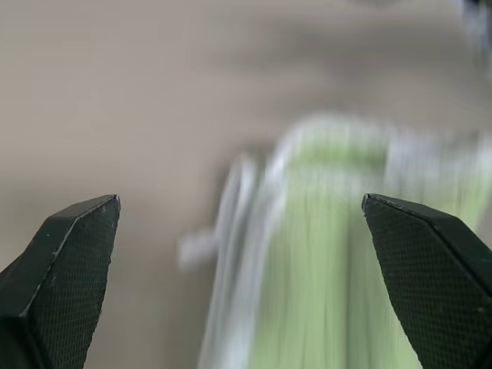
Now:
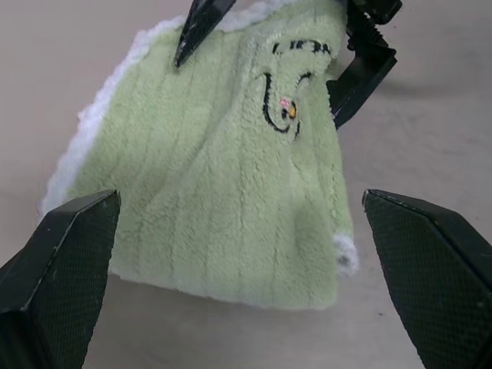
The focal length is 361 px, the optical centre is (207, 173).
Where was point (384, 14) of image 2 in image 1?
moved
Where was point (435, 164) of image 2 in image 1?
hidden
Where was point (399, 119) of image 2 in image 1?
hidden
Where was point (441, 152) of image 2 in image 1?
hidden
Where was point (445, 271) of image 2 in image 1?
on the gripper
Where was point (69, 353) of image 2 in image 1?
on the gripper
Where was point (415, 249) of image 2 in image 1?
on the gripper
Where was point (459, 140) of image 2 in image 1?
hidden
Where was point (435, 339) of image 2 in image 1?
on the gripper
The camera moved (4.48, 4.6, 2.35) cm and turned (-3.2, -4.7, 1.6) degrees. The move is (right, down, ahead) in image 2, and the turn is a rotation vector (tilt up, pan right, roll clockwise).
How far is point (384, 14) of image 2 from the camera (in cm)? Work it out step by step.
Same point in image 1: it moved, so can't triangulate
Estimated depth ≈ 15.2 cm
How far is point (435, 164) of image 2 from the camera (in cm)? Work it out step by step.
Same point in image 1: hidden, so can't triangulate
Estimated depth ≈ 17.5 cm
